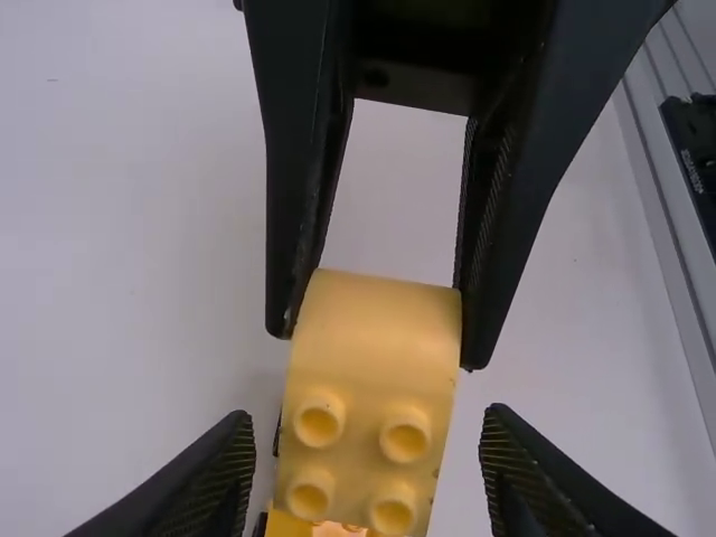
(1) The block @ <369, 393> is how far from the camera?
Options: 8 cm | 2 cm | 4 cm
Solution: 8 cm
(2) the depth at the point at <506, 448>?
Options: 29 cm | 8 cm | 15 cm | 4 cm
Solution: 8 cm
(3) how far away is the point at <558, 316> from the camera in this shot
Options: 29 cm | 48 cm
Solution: 29 cm
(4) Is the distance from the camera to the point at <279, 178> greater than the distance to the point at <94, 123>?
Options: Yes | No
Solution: No
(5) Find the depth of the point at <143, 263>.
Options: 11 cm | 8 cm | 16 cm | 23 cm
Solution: 23 cm
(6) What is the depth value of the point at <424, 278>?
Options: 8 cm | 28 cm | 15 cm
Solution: 28 cm
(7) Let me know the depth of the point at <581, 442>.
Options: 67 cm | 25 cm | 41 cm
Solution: 25 cm
